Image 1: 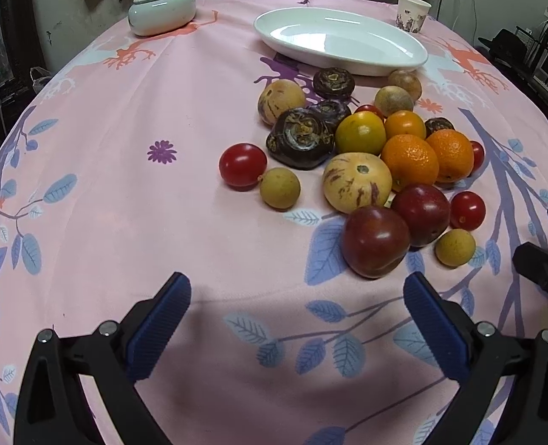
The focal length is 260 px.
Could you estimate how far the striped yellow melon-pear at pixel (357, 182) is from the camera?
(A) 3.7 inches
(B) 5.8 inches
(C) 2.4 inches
B
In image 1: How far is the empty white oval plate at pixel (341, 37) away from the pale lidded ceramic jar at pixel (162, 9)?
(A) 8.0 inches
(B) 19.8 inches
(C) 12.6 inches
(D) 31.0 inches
C
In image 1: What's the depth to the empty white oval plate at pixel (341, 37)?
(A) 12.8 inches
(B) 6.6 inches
A
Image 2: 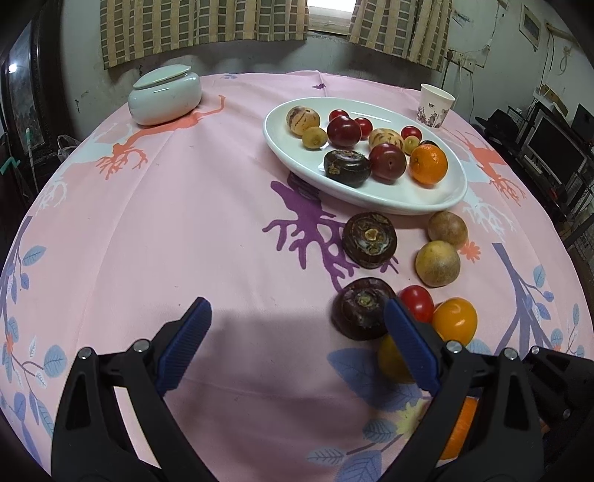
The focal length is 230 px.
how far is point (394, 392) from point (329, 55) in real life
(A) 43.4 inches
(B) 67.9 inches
A
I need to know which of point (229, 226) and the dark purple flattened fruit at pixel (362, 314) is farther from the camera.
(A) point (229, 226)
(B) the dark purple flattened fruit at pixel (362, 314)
A
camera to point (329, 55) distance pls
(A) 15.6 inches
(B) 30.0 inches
B
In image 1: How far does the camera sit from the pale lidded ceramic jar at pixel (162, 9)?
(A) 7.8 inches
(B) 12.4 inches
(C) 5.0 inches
B
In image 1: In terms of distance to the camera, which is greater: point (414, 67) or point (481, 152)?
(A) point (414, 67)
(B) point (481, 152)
A
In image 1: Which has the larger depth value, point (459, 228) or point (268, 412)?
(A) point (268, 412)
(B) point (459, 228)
B
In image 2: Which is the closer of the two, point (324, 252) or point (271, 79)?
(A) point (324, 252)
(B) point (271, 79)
A
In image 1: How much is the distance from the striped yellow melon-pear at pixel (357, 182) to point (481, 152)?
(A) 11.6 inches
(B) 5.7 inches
B
